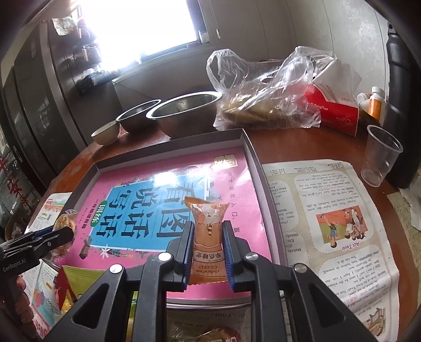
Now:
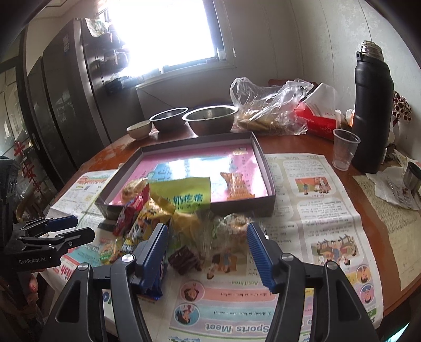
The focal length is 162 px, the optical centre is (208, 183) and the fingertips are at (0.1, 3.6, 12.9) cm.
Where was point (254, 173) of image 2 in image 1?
[249, 211]
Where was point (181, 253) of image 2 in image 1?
out of view
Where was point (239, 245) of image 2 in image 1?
out of view
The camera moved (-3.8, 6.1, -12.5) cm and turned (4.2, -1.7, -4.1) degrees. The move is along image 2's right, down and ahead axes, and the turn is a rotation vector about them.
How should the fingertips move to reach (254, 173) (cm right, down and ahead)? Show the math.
Match in image 1: (249, 211)
Lens distortion: small
With the camera's turn undone = (249, 211) rotated by (-4.2, 1.7, 4.1) degrees = (252, 227)
Shift in y = 227 − 173 = 54 px
Pixels from centre = 227 − 183 = 44 px
Depth = (focal length × move down − pixels from centre × move ahead) / shift = (162 × 6.1 − 44 × (-12.5)) / 54 = (988.2 − (-550)) / 54 = 1538.2 / 54 = 28.5 cm
Right of the camera ≈ 8.4 cm
Down from the camera ≈ -1.9 cm
From the fingertips = (right, down, depth) − fingertips = (8.4, -1.9, 28.5) − (0.1, 3.6, 12.9) = (8.3, -5.5, 15.6) cm
Between the fingers? no
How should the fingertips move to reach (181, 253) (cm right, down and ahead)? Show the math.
Match in image 1: out of view, so can't triangulate
Depth ≈ 16.7 cm
Right of the camera ≈ -3.1 cm
Down from the camera ≈ 7.7 cm
From the fingertips = (right, down, depth) − fingertips = (-3.1, 7.7, 16.7) − (0.1, 3.6, 12.9) = (-3.2, 4.1, 3.8) cm
Between the fingers? no
